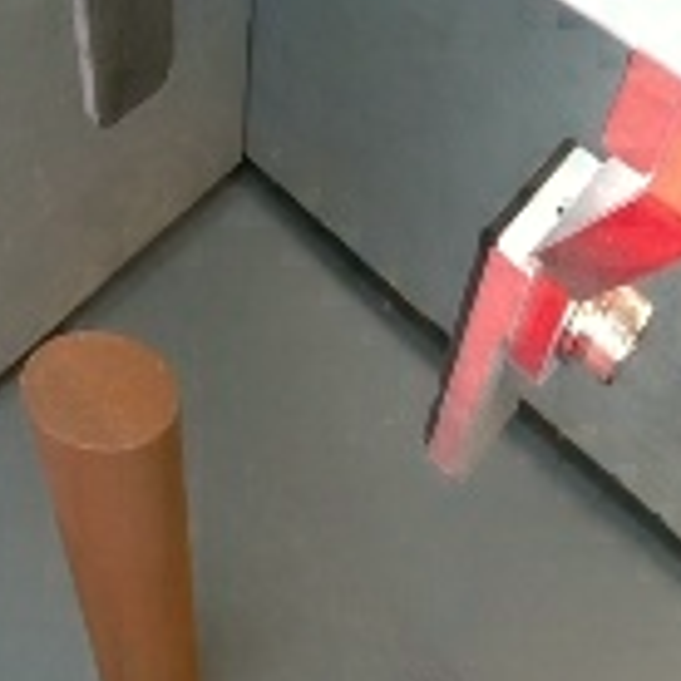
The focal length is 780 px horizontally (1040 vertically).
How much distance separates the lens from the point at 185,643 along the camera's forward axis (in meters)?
0.217

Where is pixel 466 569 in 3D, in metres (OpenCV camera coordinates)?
(0.050, 0.069, 0.318)

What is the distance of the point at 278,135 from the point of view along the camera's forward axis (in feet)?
1.331

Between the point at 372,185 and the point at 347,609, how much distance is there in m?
0.158

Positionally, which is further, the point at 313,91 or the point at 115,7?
the point at 313,91

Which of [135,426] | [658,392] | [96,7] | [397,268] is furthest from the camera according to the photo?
[397,268]

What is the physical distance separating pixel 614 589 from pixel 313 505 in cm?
12.2

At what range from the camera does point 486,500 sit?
1.099ft

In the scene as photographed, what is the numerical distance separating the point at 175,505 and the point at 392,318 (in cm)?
21.7

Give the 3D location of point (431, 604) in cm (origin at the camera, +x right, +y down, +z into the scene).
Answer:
(3.5, 7.8, 30.8)

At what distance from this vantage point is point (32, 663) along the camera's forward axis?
0.901 ft

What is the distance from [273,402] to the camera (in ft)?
1.139

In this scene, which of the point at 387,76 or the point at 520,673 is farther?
the point at 387,76

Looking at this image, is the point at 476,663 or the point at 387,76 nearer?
the point at 476,663

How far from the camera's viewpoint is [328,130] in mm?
395

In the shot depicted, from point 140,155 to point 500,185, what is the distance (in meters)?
0.169

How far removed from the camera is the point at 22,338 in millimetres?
334

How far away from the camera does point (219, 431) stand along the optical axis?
336 mm

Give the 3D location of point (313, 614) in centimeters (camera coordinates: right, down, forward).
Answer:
(-1.1, 8.0, 30.0)

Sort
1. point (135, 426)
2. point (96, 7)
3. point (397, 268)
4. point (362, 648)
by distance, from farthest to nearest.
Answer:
point (397, 268) > point (362, 648) > point (135, 426) > point (96, 7)

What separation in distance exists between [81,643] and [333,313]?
16.5 centimetres

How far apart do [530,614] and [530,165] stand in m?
0.145

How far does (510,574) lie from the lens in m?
0.319
